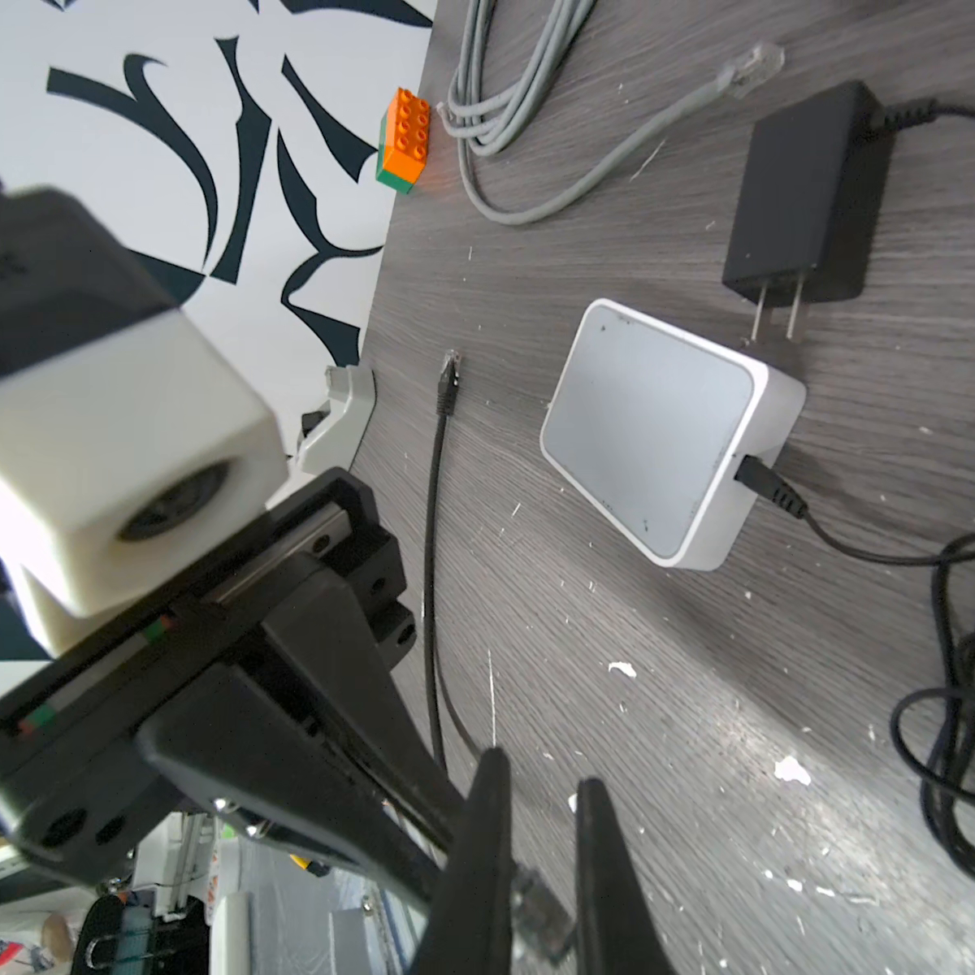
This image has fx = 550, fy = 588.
**Nudging the power lead seen at <771, 490> sideways with fingers on its left side in the camera's view: toward the gripper or away from the gripper?**
away from the gripper

**Nudging the power lead seen at <771, 490> sideways with fingers on its left side in the camera's view: away from the gripper or toward the gripper?**
away from the gripper

